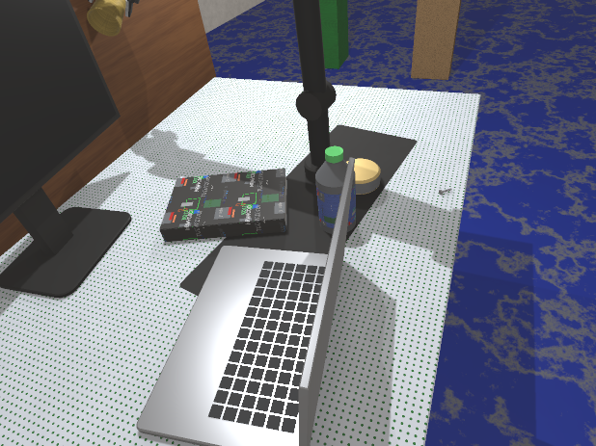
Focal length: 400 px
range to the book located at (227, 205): 0.782 metres.
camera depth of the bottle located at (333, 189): 0.669 metres.
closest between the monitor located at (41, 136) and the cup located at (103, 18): The monitor.
